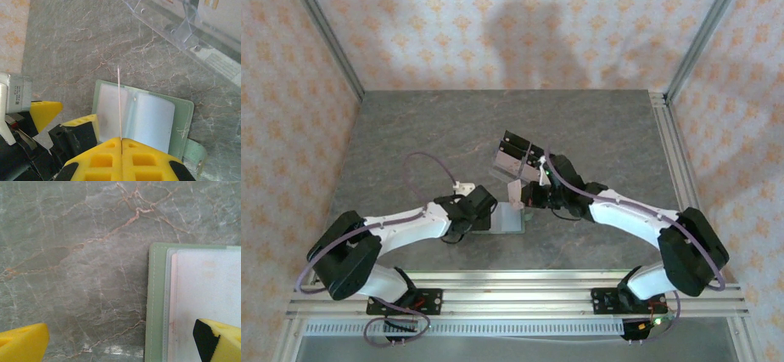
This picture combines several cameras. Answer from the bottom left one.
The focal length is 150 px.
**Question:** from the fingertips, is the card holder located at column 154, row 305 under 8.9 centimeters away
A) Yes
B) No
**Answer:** A

